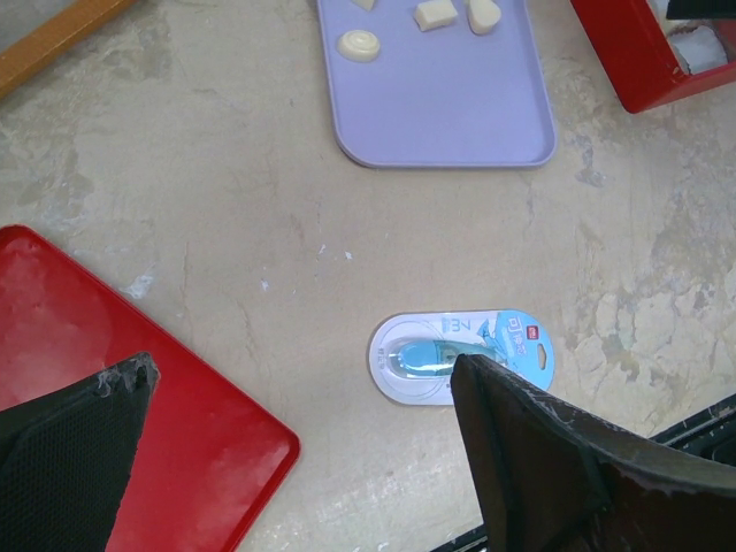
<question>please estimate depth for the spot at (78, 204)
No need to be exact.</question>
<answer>About 33 cm</answer>
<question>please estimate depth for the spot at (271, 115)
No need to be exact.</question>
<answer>About 40 cm</answer>
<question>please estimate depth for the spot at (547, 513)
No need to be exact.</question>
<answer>About 10 cm</answer>
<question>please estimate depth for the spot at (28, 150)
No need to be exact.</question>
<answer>About 33 cm</answer>
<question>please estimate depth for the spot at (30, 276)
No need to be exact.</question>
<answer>About 31 cm</answer>
